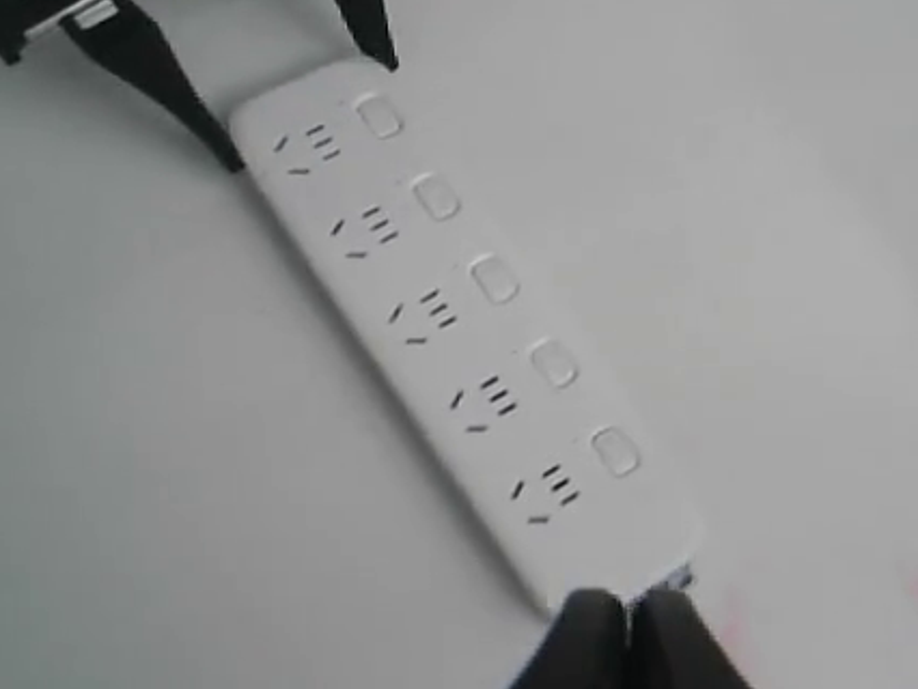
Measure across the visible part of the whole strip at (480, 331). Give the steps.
Real size ≈ 6.8 cm
Opposite edges: (393, 389), (535, 295)
Apparent size = sqrt((535 - 393)^2 + (389 - 295)^2) = 170 px
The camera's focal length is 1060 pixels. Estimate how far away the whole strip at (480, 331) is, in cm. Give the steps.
Depth = focal length * real size / apparent size = 1060 * 6.8 / 170 = 42.4 cm
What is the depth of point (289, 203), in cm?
41.5
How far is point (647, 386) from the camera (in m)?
0.442
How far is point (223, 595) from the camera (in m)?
0.395
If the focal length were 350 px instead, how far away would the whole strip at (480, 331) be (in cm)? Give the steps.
Depth = focal length * real size / apparent size = 350 * 6.8 / 170 = 14.0 cm
